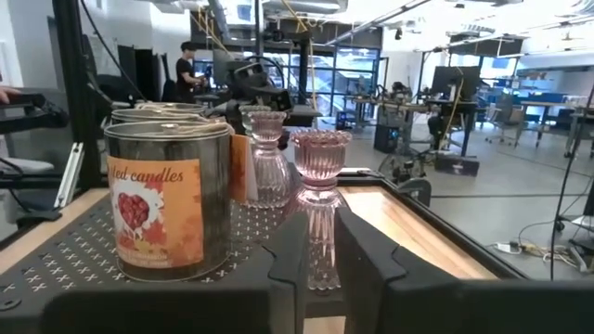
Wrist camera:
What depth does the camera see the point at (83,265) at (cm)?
~20 cm.

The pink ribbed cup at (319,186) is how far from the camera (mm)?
~188 mm.

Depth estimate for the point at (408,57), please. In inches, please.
~215 in.

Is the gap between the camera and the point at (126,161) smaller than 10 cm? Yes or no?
No.

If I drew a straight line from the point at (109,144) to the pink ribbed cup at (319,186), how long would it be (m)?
~0.13 m.

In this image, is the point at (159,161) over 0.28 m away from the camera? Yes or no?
No.

